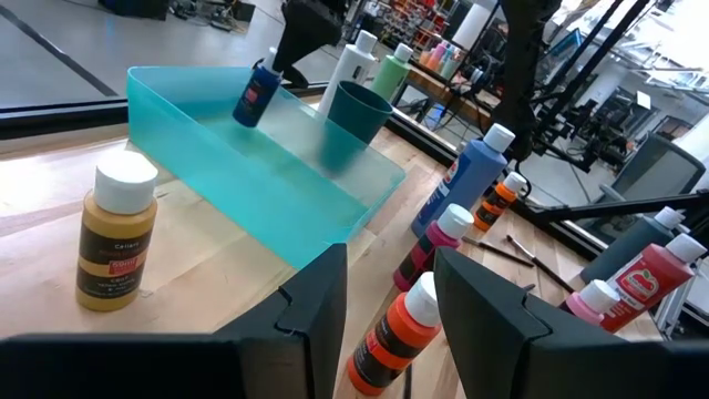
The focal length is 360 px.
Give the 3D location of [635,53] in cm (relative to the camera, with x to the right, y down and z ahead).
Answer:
(257.8, -138.3, 328.8)

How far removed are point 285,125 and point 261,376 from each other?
1.565ft

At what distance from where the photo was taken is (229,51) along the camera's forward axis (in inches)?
125.86

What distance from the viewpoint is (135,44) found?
2515 mm

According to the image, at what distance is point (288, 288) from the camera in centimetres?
7.5

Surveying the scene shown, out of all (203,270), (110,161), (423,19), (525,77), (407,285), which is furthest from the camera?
(423,19)

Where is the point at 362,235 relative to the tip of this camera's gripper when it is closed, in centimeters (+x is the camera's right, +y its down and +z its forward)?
(-0.4, 2.0, 31.9)

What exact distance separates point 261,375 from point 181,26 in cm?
386.5

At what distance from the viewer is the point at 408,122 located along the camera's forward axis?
80.5 centimetres

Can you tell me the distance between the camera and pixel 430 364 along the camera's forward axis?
304 mm

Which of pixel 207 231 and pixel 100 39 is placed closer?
pixel 207 231

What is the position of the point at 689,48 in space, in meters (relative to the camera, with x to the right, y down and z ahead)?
(2.891, -1.345, 3.095)

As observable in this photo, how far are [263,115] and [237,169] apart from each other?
0.199 metres

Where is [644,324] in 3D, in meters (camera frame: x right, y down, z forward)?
(0.489, 0.207, 0.604)

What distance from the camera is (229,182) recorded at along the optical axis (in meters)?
0.329

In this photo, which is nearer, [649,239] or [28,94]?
[649,239]

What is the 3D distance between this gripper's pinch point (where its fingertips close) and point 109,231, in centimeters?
16.5

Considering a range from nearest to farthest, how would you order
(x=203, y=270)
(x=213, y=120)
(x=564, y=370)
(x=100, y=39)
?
(x=564, y=370), (x=203, y=270), (x=213, y=120), (x=100, y=39)

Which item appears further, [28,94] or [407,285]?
[28,94]

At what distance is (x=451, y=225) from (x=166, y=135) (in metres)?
0.278

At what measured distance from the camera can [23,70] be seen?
69.81 inches

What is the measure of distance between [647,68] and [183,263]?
4295 mm

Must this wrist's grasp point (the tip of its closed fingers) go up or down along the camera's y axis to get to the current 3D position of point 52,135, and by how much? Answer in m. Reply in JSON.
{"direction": "up", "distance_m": 0.080}

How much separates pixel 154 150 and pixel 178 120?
0.055 metres

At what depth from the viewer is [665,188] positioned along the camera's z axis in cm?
200.0

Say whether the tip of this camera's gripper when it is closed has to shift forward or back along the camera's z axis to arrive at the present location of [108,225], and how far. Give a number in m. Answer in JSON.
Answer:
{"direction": "forward", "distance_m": 0.080}

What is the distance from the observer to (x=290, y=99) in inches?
18.45
